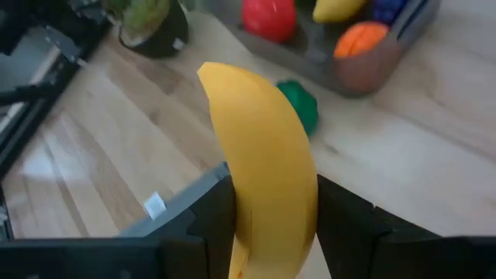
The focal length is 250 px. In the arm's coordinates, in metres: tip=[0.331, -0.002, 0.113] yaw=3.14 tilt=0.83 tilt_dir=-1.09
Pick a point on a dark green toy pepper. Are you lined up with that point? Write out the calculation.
Dark green toy pepper: at (302, 100)
Where the gripper would land if it went straight down: (273, 184)
Offset right in the image ~ -0.005 m (as if seen from straight overhead; perspective puts the point's pixel right of the landing spot)
Offset up in the image ~ 0.086 m
Image right, in the arm's axes = (cos(yaw), sin(yaw)) = (cos(3.14), sin(3.14)) = (-1.000, 0.002)
Image up, in the arm's axes = (-sin(yaw), cos(yaw)) = (-0.002, -1.000)
Move = offset right * image right + offset up * image up = -0.005 * (-1.000, 0.002) + 0.086 * (-0.002, -1.000) = (0.005, -0.086) m
New position = tip + move = (0.331, -0.002) + (0.005, -0.086) = (0.336, -0.088) m
Length of the move = sqrt(0.005**2 + (-0.086)**2) = 0.086 m
Lined up (within 0.02 m)? 0.086 >= 0.02, so no
